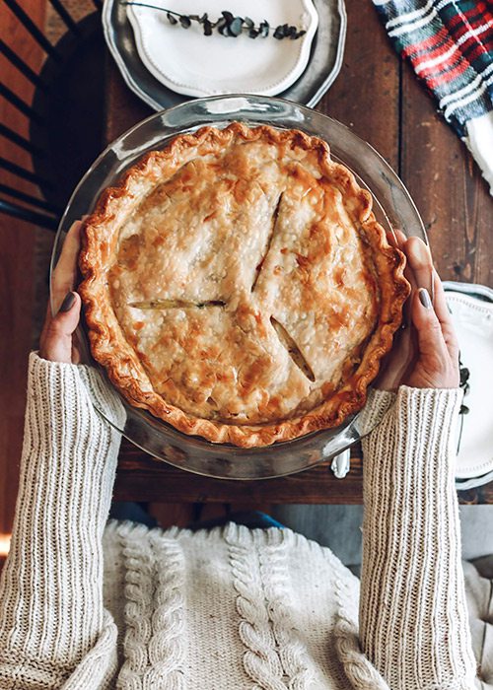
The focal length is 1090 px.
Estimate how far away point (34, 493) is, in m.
0.83
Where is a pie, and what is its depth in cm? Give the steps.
Pixel: (240, 285)
Opposite edges: (118, 184), (364, 388)
Apparent span = sqrt((364 - 118)^2 + (388 - 184)^2) = 320 px
Physical span: about 23.5 cm
Depth = focal length * physical span / apparent span = 1090 * 23.5 / 320 = 80.0 cm
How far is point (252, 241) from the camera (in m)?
0.80
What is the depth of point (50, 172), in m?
1.03
